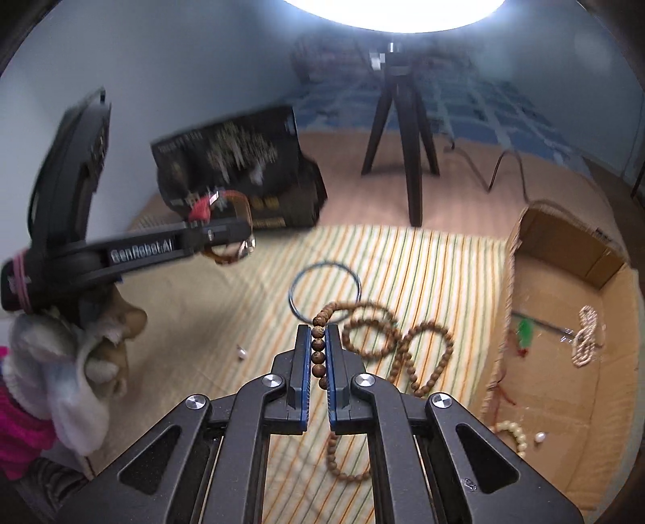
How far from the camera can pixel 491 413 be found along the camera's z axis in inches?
5.18

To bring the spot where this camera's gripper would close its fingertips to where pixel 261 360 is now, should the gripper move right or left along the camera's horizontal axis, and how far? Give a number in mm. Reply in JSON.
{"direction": "left", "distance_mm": 51}

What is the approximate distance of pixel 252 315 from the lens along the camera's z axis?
0.24 metres

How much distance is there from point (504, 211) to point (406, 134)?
166 millimetres

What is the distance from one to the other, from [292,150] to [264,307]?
15.8cm

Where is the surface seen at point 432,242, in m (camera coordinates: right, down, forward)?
(0.122, -0.027, 0.242)

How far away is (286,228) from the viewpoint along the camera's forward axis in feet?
0.99

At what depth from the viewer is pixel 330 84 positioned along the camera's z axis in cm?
76.9

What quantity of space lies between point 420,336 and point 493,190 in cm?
24.6

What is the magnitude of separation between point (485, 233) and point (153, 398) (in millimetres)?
419

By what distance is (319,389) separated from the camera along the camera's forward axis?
0.603 ft

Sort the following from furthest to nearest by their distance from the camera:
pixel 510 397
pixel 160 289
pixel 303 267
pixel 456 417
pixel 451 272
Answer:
pixel 160 289, pixel 303 267, pixel 451 272, pixel 510 397, pixel 456 417

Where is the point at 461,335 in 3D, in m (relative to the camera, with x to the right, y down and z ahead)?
(0.122, 0.057, 0.180)

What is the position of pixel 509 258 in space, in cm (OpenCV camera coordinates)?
(14.6, -0.7, 14.8)

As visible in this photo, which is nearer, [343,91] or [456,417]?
[456,417]

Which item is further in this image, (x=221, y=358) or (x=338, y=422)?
(x=221, y=358)

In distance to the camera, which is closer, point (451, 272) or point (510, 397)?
point (510, 397)

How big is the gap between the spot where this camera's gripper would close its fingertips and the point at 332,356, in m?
0.04

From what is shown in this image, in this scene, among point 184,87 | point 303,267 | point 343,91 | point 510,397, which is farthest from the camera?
point 343,91

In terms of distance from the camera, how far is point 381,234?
260 millimetres

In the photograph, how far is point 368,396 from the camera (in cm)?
7.1

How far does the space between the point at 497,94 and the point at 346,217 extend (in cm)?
91.8

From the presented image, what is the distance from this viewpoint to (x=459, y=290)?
0.20 m

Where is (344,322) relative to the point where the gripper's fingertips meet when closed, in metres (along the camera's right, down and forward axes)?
(0.023, 0.012, 0.086)

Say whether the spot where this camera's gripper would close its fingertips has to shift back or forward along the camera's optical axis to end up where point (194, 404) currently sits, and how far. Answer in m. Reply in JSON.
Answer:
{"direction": "back", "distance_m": 0.070}

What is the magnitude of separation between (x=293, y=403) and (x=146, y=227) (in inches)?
18.22

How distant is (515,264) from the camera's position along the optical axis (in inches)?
7.59
